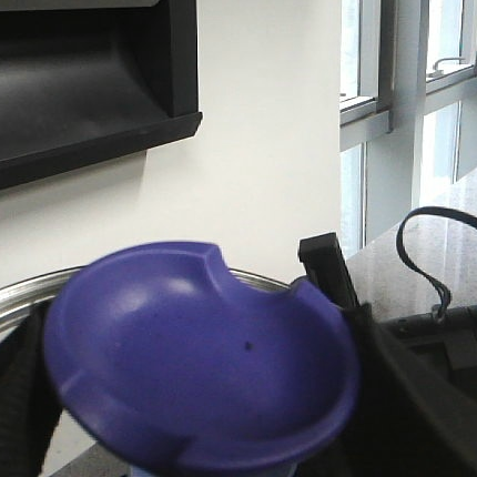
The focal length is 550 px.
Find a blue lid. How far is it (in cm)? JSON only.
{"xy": [198, 372], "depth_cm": 11.3}
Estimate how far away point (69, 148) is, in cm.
40.9
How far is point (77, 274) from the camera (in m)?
0.120
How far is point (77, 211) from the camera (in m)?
0.506
